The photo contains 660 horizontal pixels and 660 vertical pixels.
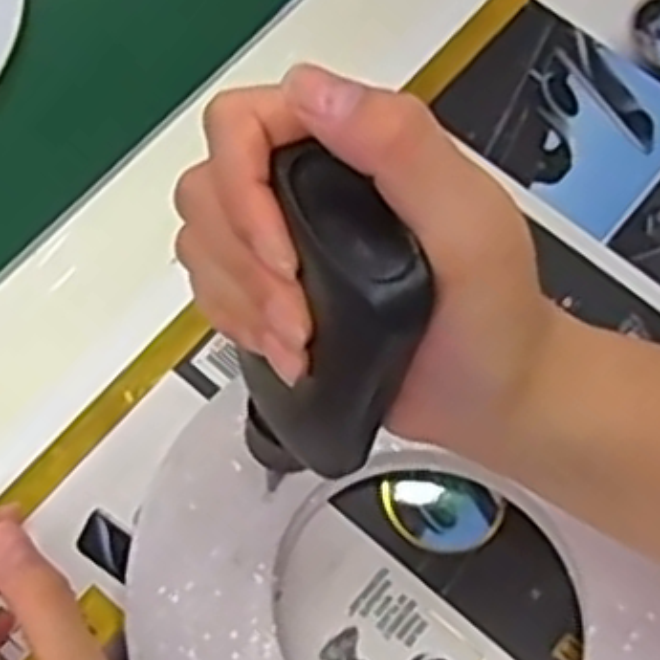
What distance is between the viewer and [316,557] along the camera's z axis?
1.343 ft

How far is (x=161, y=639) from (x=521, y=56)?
0.287 m

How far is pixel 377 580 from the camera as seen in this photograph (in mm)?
409

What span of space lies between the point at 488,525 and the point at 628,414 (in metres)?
0.125

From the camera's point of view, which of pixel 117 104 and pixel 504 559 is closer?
pixel 504 559

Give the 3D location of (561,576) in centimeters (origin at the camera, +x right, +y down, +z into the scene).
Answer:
(7.9, 8.6, 41.8)

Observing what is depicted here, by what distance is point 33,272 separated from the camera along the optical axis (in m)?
0.439

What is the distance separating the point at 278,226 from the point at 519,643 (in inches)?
7.97

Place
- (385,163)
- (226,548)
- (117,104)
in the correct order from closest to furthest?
(385,163) → (226,548) → (117,104)

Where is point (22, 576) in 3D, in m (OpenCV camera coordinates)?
(-0.090, 0.072, 0.332)

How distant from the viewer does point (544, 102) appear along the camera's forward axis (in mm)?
495

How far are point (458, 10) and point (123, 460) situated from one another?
9.82 inches

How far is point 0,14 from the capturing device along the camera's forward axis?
480 millimetres

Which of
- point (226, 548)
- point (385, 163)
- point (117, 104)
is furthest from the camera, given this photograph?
point (117, 104)

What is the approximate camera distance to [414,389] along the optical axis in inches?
11.51

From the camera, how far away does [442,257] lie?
263 millimetres

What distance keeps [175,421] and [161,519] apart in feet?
0.159

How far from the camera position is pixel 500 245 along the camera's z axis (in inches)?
10.35

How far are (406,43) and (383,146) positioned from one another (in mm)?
275

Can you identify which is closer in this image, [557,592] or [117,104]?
[557,592]

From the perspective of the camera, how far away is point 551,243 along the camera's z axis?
1.542 ft

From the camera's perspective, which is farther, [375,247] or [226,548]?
[226,548]

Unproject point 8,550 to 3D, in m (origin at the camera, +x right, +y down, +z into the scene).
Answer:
(-0.096, 0.066, 0.338)
